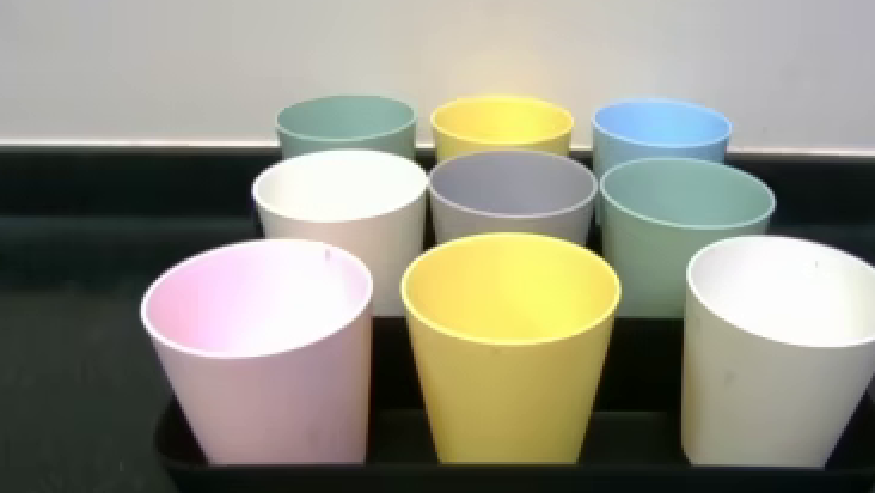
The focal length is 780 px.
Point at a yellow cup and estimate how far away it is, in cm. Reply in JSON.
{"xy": [510, 293], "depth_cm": 31.4}
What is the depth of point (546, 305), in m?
0.314
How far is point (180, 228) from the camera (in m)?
0.527
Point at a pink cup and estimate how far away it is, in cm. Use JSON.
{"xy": [254, 312], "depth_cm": 29.7}
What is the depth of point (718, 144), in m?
0.424
